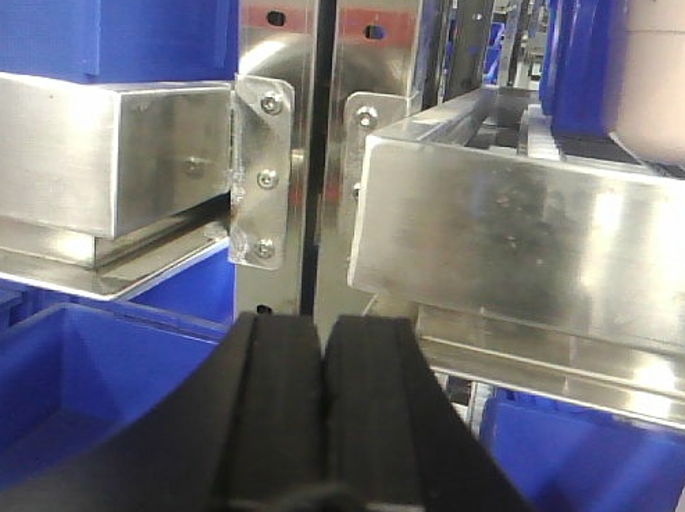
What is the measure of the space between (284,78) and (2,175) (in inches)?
6.14

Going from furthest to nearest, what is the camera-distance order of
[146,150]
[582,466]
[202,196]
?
[582,466]
[202,196]
[146,150]

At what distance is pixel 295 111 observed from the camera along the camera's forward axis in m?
0.386

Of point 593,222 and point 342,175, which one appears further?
point 342,175

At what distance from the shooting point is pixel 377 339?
108mm

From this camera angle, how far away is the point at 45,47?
0.383 meters

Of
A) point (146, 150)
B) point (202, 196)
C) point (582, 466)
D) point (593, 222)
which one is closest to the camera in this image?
point (593, 222)

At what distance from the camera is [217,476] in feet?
0.230

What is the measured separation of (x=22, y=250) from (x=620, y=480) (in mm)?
979

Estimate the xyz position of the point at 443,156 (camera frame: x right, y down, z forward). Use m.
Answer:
(0.040, -0.040, 0.275)

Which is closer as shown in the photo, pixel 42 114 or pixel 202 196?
pixel 42 114

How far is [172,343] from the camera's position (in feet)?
3.028

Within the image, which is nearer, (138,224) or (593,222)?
(593,222)

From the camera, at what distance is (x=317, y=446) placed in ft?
0.274

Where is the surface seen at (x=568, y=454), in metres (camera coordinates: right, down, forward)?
(0.321, 0.282, 1.026)

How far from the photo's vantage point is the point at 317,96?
0.383 meters

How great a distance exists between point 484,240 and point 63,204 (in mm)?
187

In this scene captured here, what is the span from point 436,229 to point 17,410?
95.5 centimetres

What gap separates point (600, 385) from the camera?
30.5 centimetres

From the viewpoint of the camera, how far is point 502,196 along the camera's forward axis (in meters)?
0.271

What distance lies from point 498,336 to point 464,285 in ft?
0.104

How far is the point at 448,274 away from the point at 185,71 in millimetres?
338

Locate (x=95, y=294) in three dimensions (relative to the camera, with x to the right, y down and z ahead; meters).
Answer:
(-0.119, 0.019, 0.330)
